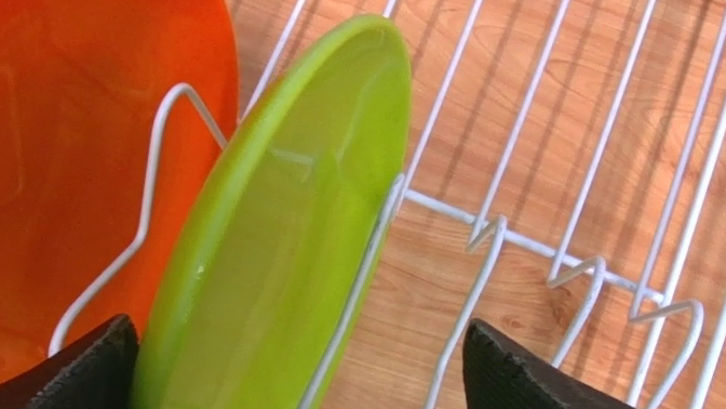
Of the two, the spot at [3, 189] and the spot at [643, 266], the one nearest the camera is the spot at [3, 189].
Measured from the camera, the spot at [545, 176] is 0.287 m away.
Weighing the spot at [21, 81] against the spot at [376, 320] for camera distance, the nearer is the spot at [21, 81].
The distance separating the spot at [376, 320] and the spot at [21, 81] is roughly 0.159 m.
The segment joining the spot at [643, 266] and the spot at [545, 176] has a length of 0.051 m.
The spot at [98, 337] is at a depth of 0.123 m.
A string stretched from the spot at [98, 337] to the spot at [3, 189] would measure 0.051 m.
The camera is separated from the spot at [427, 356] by 0.265 m.
